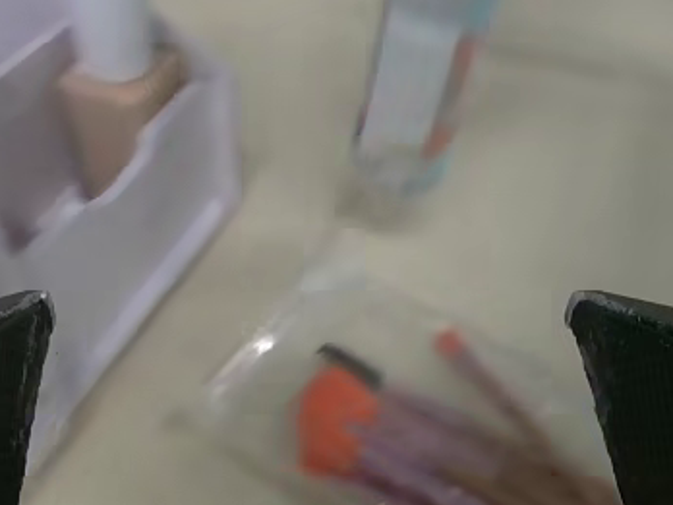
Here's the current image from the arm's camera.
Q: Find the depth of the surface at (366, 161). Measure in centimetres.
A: 28.3 cm
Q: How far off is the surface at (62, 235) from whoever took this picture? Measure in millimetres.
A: 208 mm
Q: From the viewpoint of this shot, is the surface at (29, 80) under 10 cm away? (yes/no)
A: no
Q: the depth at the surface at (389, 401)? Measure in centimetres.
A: 24.4 cm
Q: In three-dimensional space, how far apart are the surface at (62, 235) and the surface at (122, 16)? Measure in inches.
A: 2.8 in
